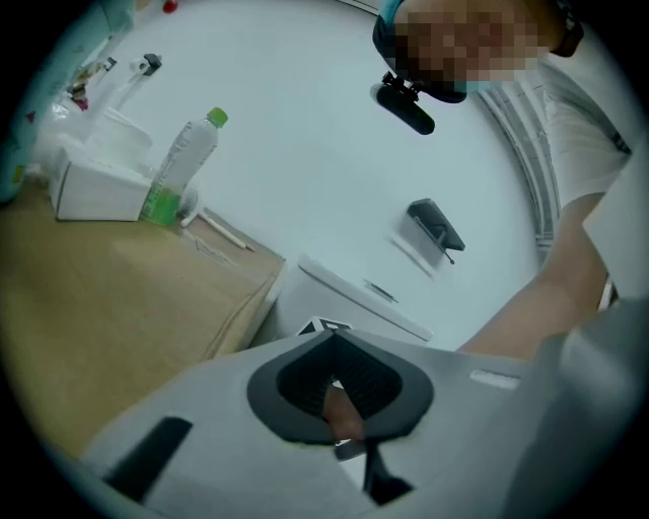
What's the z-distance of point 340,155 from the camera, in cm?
Around 47.4 cm.

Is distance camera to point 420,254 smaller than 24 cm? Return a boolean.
false

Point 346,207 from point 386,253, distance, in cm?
Roughly 22.7 cm in a straight line.

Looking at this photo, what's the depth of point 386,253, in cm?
54.9 cm from the camera.

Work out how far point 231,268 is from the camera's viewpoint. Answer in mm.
I'd say 204 mm.

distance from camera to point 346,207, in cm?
Point 346,207 sits about 49.8 cm away.

